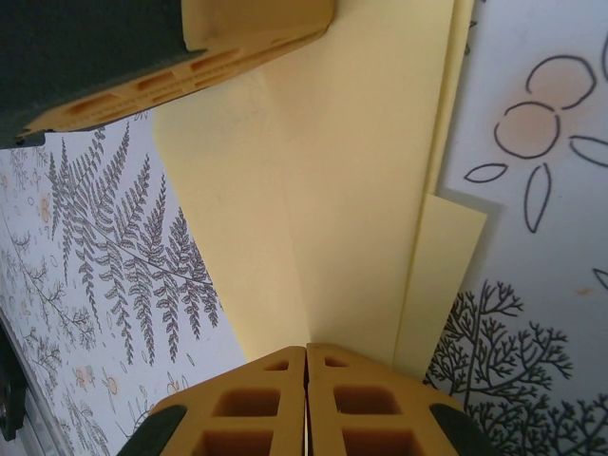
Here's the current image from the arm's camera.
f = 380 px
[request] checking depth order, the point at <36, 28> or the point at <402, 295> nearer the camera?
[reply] the point at <36, 28>
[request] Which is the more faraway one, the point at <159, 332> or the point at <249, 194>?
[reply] the point at <159, 332>
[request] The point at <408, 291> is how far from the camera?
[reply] 76 millimeters
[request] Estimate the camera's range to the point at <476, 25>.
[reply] 64 millimeters
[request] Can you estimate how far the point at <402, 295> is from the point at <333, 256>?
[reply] 18 millimeters
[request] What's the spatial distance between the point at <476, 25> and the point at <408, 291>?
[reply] 50 millimeters
